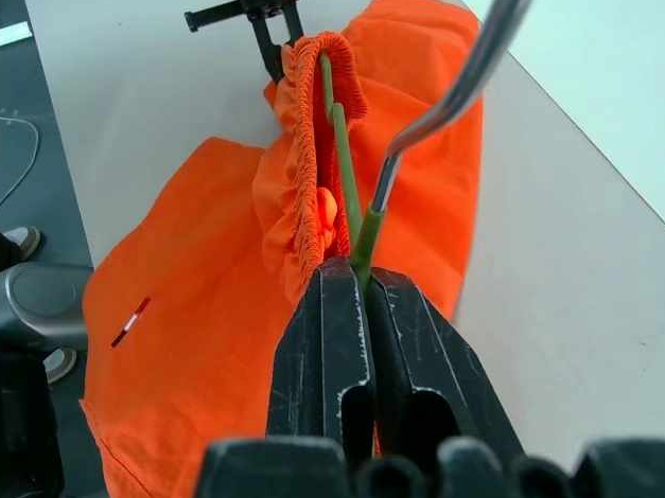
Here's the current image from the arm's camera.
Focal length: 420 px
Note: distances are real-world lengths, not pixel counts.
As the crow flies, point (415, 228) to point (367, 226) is 0.191 m.
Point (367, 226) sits 0.088 m from the camera.
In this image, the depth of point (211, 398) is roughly 0.235 m.
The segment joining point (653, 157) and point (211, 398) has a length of 0.353 m.
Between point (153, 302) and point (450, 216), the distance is 0.198 m.
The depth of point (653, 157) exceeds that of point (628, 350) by 0.053 m.
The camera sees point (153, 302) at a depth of 0.260 m.
